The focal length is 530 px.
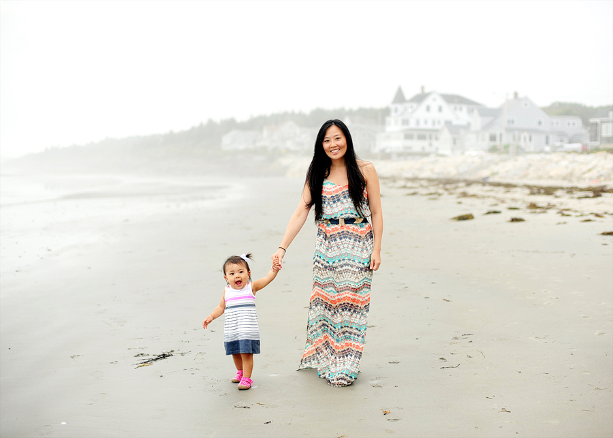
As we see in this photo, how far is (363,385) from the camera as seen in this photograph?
3.38 m

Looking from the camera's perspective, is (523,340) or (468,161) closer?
(523,340)

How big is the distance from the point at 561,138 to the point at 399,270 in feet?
195

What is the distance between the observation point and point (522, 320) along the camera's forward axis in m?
4.55

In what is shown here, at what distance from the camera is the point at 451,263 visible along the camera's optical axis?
7.14 meters

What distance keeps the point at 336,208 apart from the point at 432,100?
2619 inches

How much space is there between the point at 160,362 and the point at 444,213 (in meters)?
10.7

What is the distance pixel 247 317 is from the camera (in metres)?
3.32

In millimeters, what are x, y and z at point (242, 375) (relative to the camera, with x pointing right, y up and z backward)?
(-414, -1007, -3430)

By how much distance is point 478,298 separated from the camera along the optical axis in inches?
211

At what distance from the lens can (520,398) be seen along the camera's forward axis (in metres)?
3.03

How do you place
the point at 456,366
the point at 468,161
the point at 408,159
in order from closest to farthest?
the point at 456,366
the point at 468,161
the point at 408,159

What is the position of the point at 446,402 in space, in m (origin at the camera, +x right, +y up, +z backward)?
(0.80, -1.05, -3.04)

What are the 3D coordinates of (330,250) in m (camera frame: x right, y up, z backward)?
(0.16, -0.21, -3.51)

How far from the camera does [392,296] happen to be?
555 centimetres

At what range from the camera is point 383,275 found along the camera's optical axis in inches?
260

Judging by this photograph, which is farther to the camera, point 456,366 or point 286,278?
point 286,278

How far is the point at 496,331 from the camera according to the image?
432 cm

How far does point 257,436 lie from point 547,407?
1567mm

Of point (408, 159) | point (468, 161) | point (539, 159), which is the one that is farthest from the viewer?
point (408, 159)

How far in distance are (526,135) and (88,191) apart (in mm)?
43842

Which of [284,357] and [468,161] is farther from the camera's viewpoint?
[468,161]

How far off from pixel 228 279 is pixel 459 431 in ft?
5.14
